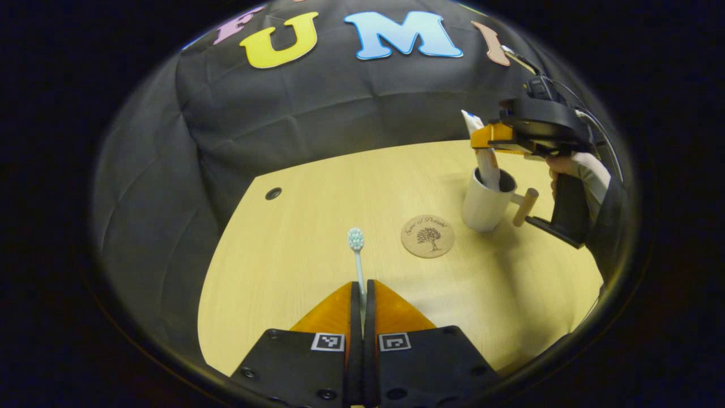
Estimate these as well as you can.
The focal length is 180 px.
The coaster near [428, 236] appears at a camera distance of 317 mm.
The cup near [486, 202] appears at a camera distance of 246 mm.
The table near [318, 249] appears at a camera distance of 341 mm.
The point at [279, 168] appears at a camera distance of 727 mm.
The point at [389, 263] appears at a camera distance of 294 mm.
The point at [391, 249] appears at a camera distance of 314 mm.
